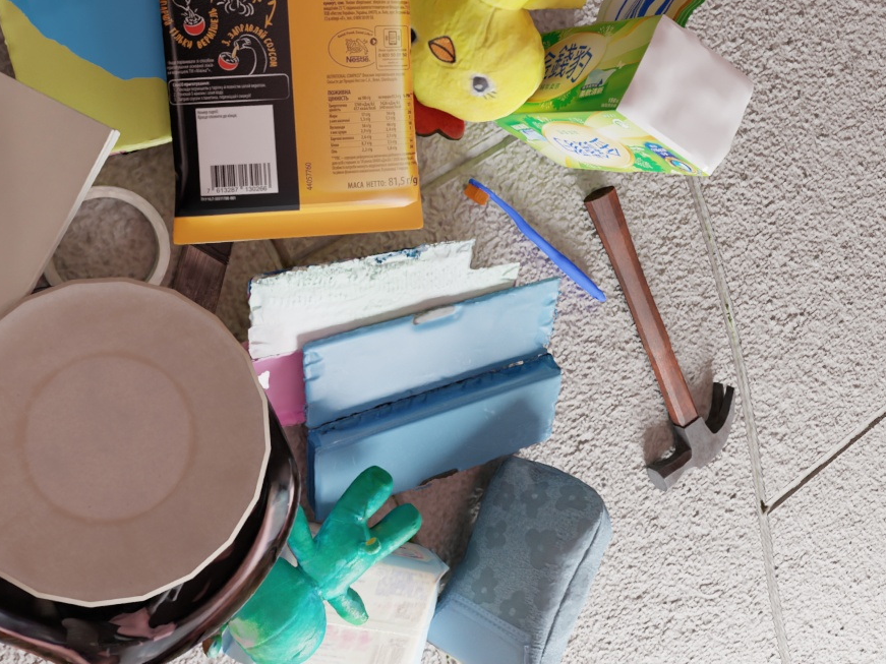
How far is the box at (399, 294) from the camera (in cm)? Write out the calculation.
Opposite edges: (279, 418), (518, 264)
Real size ~ 22.0 cm
Apparent size = sqrt((518 - 279)**2 + (418 - 264)**2) = 284 px
Focal length ~ 930 px
Depth = focal length * real size / apparent size = 930 * 22.0 / 284 = 72.0 cm
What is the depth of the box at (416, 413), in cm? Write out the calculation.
Opposite edges: (308, 437), (560, 369)
Real size ~ 21.2 cm
Apparent size = sqrt((560 - 308)**2 + (437 - 369)**2) = 261 px
Depth = focal length * real size / apparent size = 930 * 21.2 / 261 = 75.5 cm
